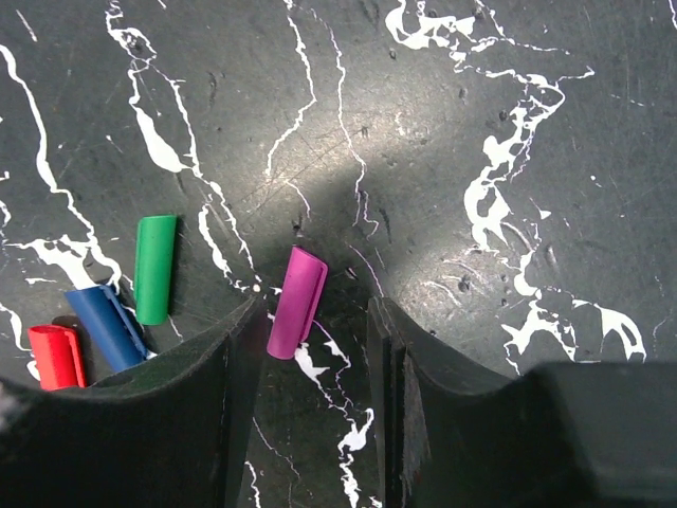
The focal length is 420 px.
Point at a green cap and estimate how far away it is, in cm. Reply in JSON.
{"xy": [156, 232], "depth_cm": 14.8}
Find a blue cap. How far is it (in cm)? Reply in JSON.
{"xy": [107, 322], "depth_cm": 15.5}
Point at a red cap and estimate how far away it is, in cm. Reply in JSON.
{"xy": [55, 346], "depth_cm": 15.6}
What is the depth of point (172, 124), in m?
0.15
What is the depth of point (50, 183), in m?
0.16
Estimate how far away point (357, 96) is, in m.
0.15
